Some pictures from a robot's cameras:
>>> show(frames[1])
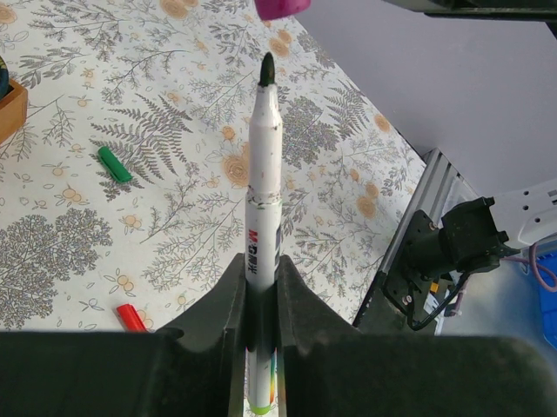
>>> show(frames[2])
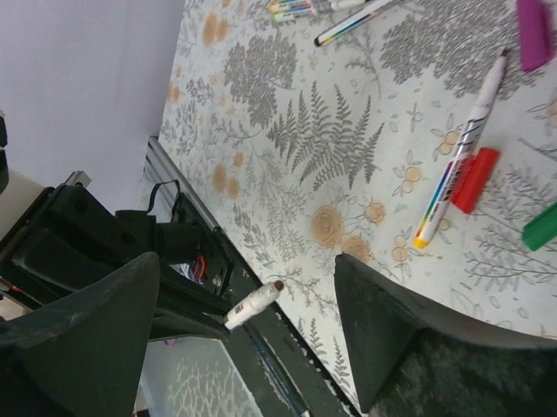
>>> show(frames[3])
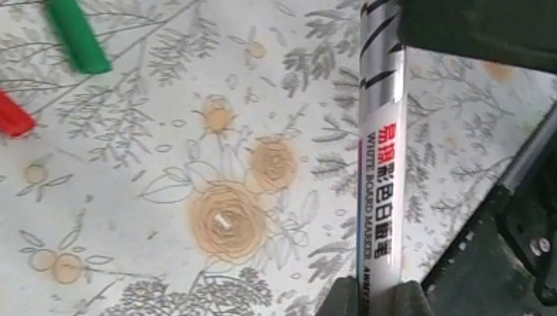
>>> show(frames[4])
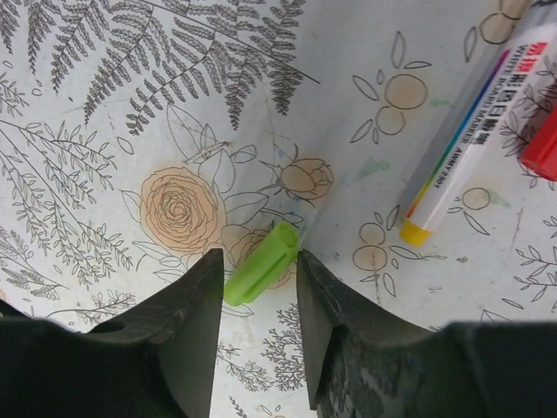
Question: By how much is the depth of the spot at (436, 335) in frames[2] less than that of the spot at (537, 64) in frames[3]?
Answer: 0.035m.

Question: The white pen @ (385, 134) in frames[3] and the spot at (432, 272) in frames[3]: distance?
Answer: Approximately 0.273m.

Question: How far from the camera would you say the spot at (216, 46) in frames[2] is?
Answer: Approximately 0.525m.

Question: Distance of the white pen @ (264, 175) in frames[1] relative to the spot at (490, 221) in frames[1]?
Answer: Approximately 0.463m.

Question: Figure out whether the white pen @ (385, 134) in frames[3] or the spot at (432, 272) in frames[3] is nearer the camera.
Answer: The white pen @ (385, 134) in frames[3].

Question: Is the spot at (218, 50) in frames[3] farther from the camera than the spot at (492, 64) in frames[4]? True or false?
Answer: True.

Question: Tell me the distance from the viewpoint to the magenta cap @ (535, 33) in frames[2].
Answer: Approximately 0.218m.

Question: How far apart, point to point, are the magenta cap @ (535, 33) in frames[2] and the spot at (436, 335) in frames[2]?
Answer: Approximately 0.221m.

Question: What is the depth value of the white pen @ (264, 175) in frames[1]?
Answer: Approximately 0.092m.

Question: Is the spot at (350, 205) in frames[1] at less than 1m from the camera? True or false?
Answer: True.

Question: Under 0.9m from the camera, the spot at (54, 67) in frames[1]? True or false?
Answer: True.

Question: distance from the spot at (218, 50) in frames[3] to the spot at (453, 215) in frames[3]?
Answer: Approximately 0.183m.

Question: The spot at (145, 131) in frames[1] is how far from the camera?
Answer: Approximately 0.419m.

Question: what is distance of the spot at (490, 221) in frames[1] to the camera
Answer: Approximately 0.470m.

